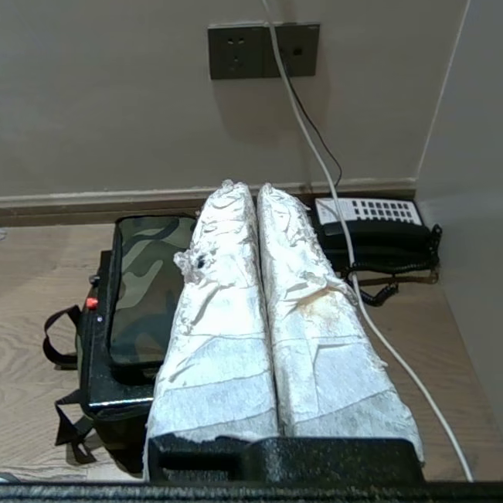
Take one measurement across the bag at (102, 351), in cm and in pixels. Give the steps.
Physical span: about 38.4 cm
Opposite edges: (78, 461), (133, 217)
Apparent span = sqrt((133 - 78)^2 + (461 - 217)^2) = 250 px
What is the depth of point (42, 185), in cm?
101.5
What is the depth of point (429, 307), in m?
0.884
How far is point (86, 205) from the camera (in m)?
1.042
